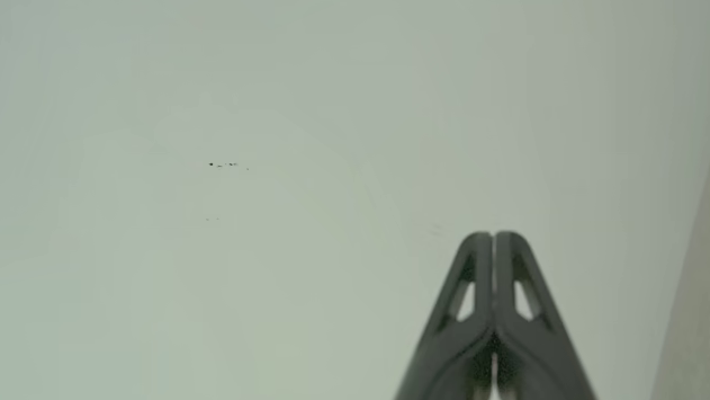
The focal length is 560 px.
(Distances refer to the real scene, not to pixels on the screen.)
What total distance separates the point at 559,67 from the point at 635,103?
91mm

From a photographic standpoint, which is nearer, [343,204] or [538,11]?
[538,11]

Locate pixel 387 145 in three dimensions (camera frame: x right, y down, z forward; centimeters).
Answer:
(3.6, -6.0, 61.2)

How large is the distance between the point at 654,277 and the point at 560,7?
33.3 centimetres

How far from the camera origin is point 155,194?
0.691 meters

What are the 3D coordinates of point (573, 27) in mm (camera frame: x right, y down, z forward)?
(212, -172, 515)

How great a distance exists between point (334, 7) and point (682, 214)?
442 millimetres

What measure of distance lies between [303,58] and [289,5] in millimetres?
51

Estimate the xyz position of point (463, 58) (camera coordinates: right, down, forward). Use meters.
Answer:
(0.109, -0.146, 0.559)

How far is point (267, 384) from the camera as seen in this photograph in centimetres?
80.7

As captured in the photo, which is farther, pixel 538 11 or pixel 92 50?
pixel 92 50

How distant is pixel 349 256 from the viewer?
2.208 feet

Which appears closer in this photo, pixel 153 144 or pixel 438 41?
pixel 438 41

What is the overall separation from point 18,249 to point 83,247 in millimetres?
84

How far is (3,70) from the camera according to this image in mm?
657

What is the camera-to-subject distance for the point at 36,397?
90.0 cm

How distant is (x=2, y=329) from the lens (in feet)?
2.760

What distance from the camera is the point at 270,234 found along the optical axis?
2.240ft

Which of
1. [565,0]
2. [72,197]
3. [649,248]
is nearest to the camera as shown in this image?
[565,0]

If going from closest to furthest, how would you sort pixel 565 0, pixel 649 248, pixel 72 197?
pixel 565 0 < pixel 649 248 < pixel 72 197

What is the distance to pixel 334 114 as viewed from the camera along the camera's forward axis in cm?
60.9

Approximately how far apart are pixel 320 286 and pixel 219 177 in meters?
0.172

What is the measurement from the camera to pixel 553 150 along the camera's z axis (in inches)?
22.93
